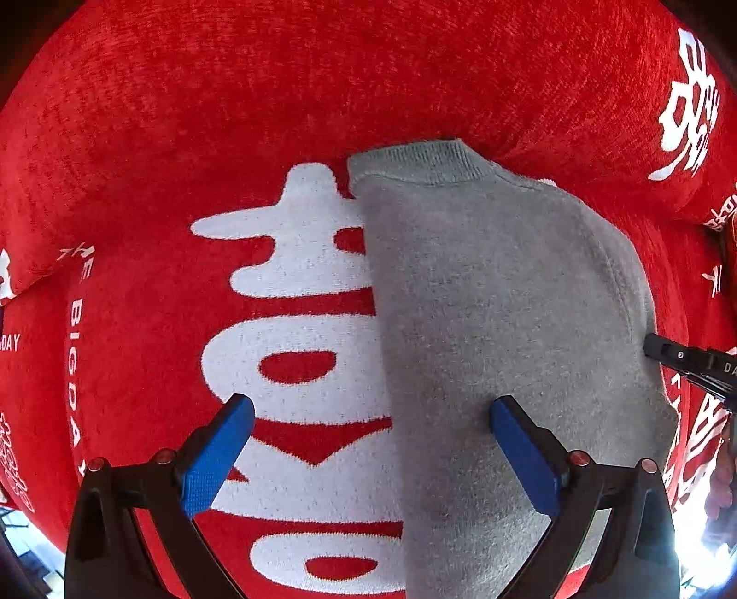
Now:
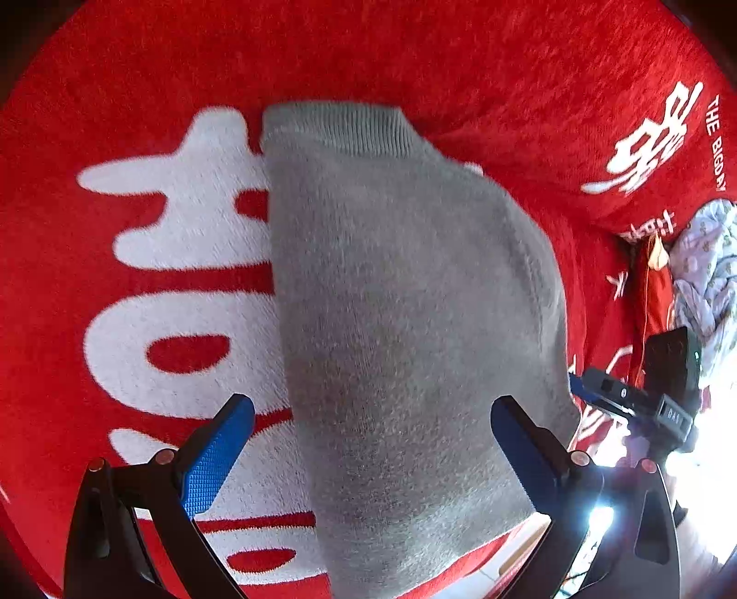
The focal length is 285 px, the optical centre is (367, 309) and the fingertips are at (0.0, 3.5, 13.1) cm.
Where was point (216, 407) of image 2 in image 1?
[320, 413]
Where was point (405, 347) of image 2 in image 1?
[492, 346]
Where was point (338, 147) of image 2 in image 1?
[417, 181]
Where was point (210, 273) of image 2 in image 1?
[317, 298]
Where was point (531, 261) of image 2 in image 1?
[612, 263]
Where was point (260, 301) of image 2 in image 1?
[364, 321]
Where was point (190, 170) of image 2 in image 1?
[292, 216]
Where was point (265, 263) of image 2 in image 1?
[366, 288]
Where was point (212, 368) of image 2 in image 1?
[319, 379]
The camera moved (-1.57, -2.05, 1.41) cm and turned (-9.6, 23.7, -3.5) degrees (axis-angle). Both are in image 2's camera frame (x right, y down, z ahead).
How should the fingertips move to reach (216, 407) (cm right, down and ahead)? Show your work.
In image 1: (320, 413)
Lens distortion: too large to triangulate
Depth by eye ~ 13.9 cm
Right of the camera ~ -8.6 cm
Down from the camera ~ 5.5 cm
From the fingertips = (right, down, depth) - fingertips = (-8.6, 5.5, 13.9) - (0.0, 3.5, 13.1) = (-8.6, 2.0, 0.8) cm
If I closed now, would that point be between the fingertips? no
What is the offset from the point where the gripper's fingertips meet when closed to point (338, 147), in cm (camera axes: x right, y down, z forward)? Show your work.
In image 1: (417, 181)
Lens distortion: too large to triangulate
Depth by eye ~ 14.5 cm
Right of the camera ~ -1.7 cm
Down from the camera ~ -9.4 cm
From the fingertips = (right, down, depth) - fingertips = (-1.7, -9.4, 14.5) - (0.0, 3.5, 13.1) = (-1.7, -12.9, 1.4) cm
If I closed now, would that point be between the fingertips? no
